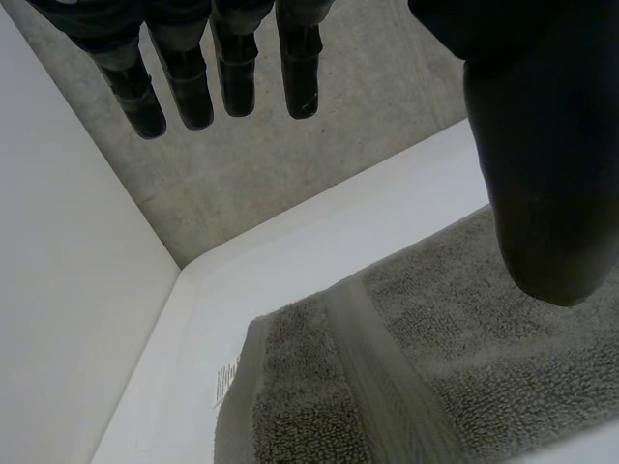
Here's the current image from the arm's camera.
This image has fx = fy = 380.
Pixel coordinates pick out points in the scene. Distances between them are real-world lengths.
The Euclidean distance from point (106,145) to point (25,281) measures 36.0 cm.
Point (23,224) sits 38.4 cm from the camera.
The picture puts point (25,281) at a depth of 35.1 cm.
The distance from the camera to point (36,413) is 29.6 cm.
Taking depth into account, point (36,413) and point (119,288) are 20.8 cm apart.
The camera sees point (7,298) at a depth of 32.4 cm.
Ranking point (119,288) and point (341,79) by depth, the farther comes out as point (341,79).
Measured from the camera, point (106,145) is 64.1 cm away.
